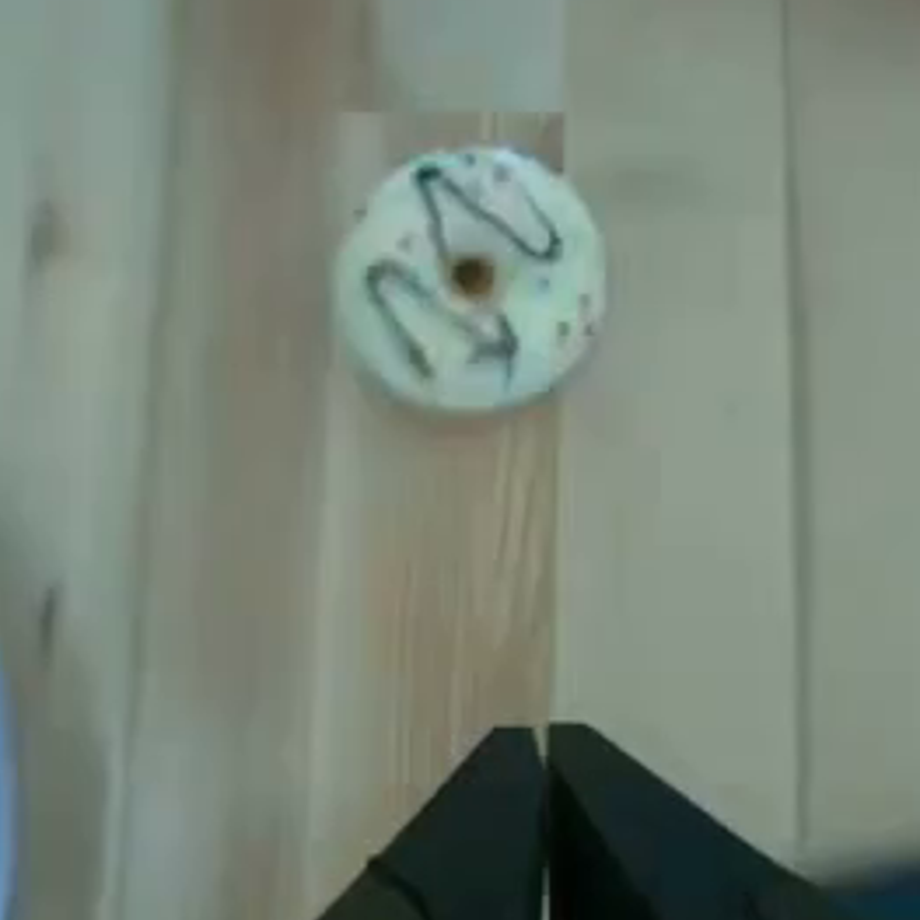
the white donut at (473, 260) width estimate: 48 mm.
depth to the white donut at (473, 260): 202 mm.
